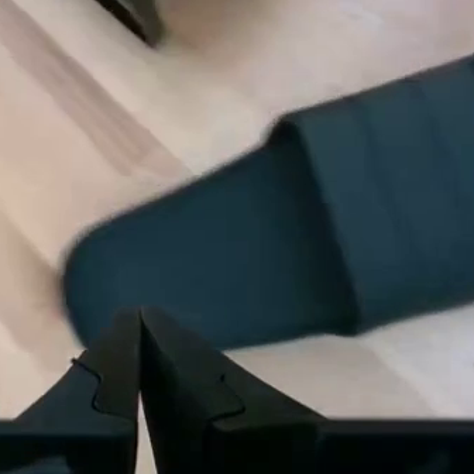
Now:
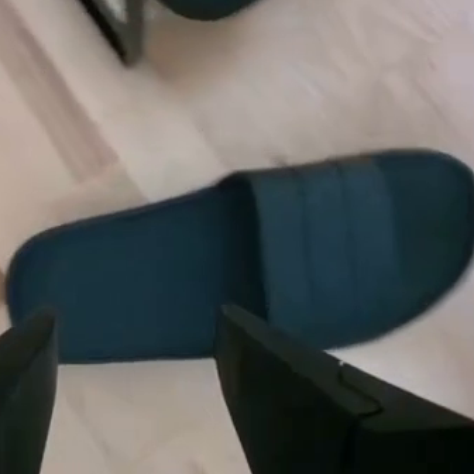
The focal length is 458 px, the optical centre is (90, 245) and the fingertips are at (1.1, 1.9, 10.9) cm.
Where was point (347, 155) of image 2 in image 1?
[425, 69]
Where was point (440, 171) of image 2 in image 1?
out of view
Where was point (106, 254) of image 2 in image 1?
[159, 240]
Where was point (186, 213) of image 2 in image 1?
[240, 180]
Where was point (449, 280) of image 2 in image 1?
out of view
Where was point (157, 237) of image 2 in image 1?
[211, 212]
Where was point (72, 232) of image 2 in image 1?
[120, 223]
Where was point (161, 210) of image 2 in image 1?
[211, 183]
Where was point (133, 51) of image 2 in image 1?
[152, 29]
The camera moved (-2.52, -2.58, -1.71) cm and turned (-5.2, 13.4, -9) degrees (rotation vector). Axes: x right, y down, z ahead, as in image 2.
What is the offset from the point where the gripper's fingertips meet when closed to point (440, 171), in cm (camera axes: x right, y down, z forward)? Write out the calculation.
In image 1: out of view, so can't triangulate
Depth ≈ 21.9 cm
Right of the camera ≈ 17.0 cm
Down from the camera ≈ -3.6 cm
From the fingertips = (right, down, depth) - fingertips = (17.0, -3.6, 21.9) - (1.1, 1.9, 10.9) = (15.9, -5.5, 11.0) cm
Between the fingers? no
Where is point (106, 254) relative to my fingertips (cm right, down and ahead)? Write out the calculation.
In image 1: (159, 240)
Lens distortion: small
Corrected for the turn = (159, 240) rotated by (5.2, -13.4, 9) degrees = (55, 201)
Shift in y = 201 - 254 = -53 px
Pixels from centre = 201 - 245 = -44 px
Depth = (focal length · move down - pixels from centre · move ahead) / shift = (458 · (-2.58) - (-44) · (-1.71)) / (-53) = (-1181.64 - 75.24) / (-53) = -1256.88 / (-53) = 23.7 cm
Right of the camera = (x - centre x) · depth / focal length = (106 - 90) · 23.7 / 458 = 0.8 cm
Down from the camera = (y - centre y) · depth / focal length = (254 - 245) · 23.7 / 458 = 0.5 cm
From the fingertips = (right, down, depth) - fingertips = (0.8, 0.5, 23.7) - (1.1, 1.9, 10.9) = (-0.3, -1.4, 12.8) cm
Between the fingers? no
